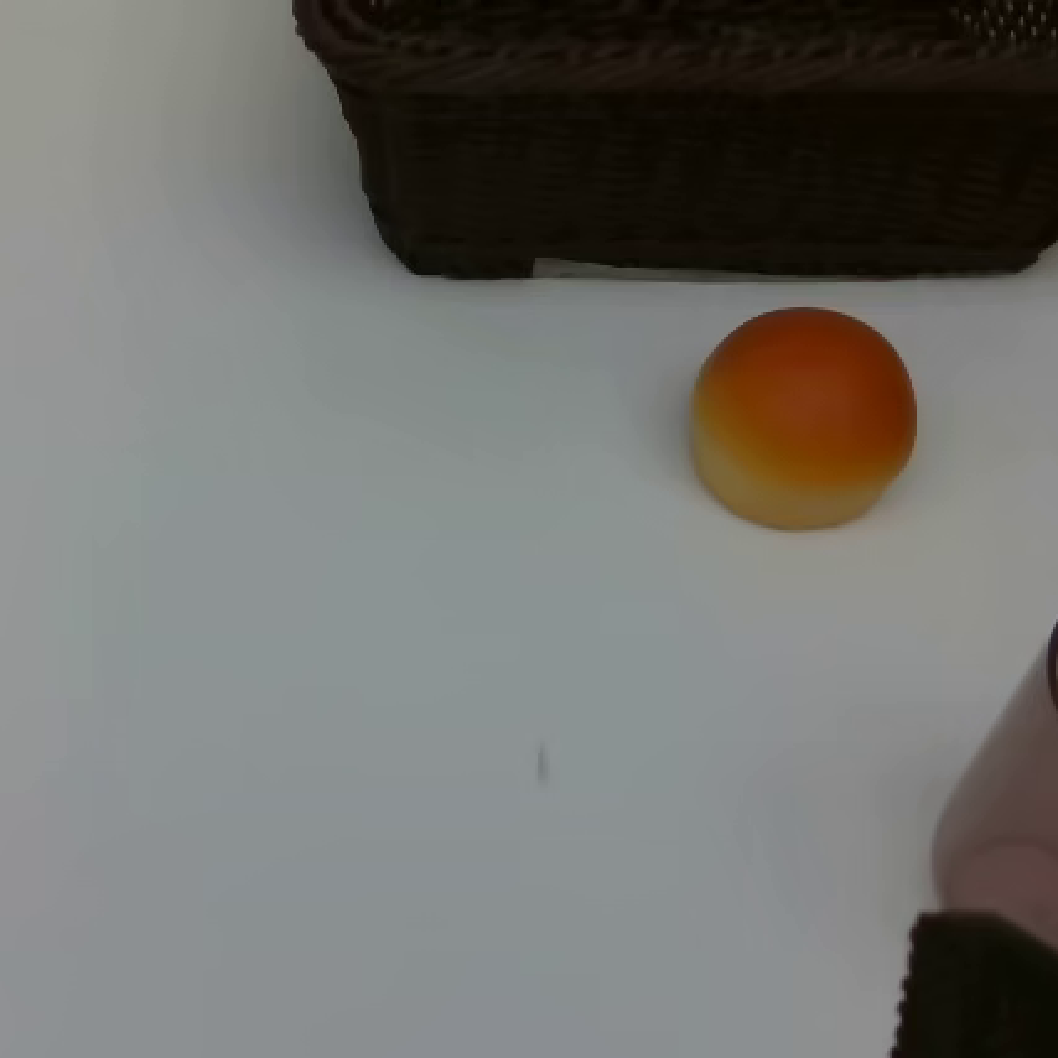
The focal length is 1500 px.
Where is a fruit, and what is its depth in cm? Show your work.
Position in the image: (804, 410)
Opposite edges: (692, 419), (915, 419)
Size in pixels = 915 - 692 = 223 px
Real size ≈ 6.5 cm
Distance from the camera = focal length * real size / size in pixels = 1500 * 6.5 / 223 = 43.7 cm
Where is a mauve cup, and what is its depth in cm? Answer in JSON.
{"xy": [1046, 828], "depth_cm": 32.5}
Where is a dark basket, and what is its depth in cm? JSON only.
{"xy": [875, 137], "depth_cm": 45.8}
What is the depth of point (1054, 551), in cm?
46.0
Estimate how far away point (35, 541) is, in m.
0.459
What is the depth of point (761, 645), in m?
0.440
